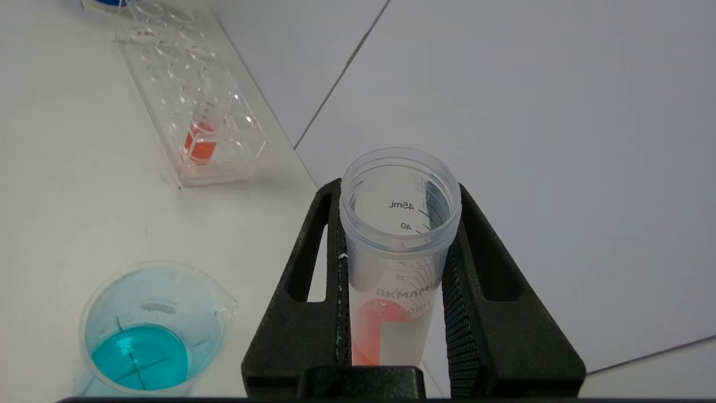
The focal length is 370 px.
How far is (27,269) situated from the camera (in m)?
0.276

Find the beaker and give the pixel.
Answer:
(151, 330)

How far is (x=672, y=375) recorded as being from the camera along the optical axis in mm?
272

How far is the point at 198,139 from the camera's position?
0.353 meters

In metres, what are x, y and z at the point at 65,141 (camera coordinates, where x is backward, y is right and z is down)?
(-0.350, -0.287, -0.063)

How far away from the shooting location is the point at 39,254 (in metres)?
0.286

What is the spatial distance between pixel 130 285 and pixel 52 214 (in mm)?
145

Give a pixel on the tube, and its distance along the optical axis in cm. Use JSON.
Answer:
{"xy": [397, 245], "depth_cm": 9.4}

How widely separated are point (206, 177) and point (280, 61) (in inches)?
8.36

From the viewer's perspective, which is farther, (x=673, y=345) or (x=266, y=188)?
(x=266, y=188)

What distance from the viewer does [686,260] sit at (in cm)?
25.6

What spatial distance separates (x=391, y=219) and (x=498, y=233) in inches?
9.99

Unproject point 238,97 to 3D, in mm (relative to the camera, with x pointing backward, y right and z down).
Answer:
(-411, -138, -124)

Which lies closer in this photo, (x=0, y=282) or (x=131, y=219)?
(x=0, y=282)

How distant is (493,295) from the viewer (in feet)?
0.303

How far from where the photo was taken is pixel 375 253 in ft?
0.320

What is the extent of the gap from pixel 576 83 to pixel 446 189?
9.48 inches

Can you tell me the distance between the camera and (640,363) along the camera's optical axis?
0.933 feet

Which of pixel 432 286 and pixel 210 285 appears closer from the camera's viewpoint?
pixel 432 286
